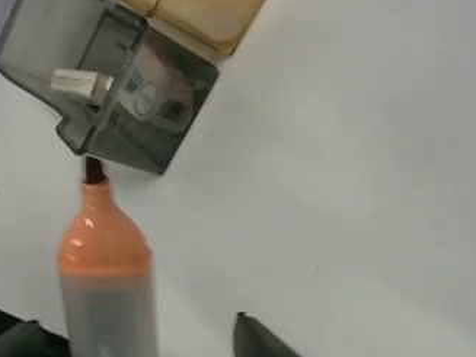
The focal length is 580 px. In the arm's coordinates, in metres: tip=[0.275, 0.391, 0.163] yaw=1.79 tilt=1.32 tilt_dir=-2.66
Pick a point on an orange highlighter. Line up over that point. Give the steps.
Orange highlighter: pixel (105, 257)
Where the gripper would land: (138, 332)
Offset right in the picture: about 0.010 m (as if seen from straight overhead; perspective puts the point's pixel left of the landing spot)
Offset up in the picture: about 0.014 m
Picture right, in the arm's axes = (cos(yaw), sin(yaw)) = (cos(1.79), sin(1.79)) = (-0.217, 0.976)
Picture up, in the arm's axes = (-sin(yaw), cos(yaw)) = (-0.976, -0.217)
Move = offset right * picture right + offset up * picture up = 0.010 * (-0.217, 0.976) + 0.014 * (-0.976, -0.217) = (-0.016, 0.007) m
Target = tip + move = (0.275, 0.391) + (-0.016, 0.007) = (0.259, 0.398) m
Length of the move = sqrt((-0.016)^2 + 0.007^2) = 0.017 m
Already lined up (within 0.02 m)? 0.017 < 0.02, so yes
